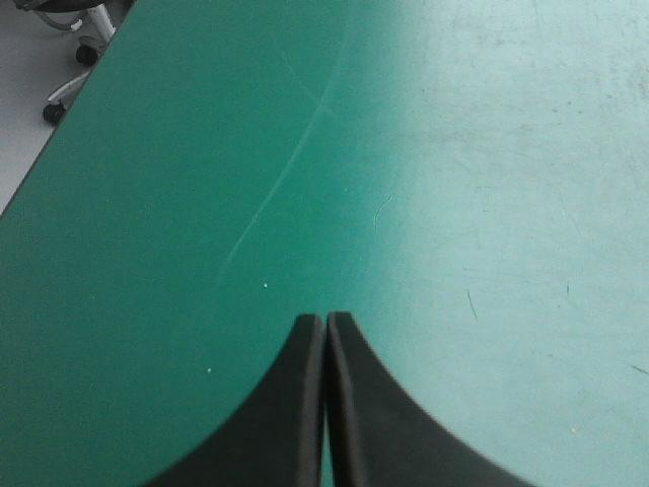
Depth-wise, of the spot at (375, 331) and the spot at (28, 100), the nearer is the spot at (375, 331).
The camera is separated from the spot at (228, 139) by 34 cm.
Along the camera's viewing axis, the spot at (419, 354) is 26 cm out.
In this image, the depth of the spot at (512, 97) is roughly 35 cm.
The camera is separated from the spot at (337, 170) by 32 cm.
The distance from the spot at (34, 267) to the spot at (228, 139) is 14 cm.
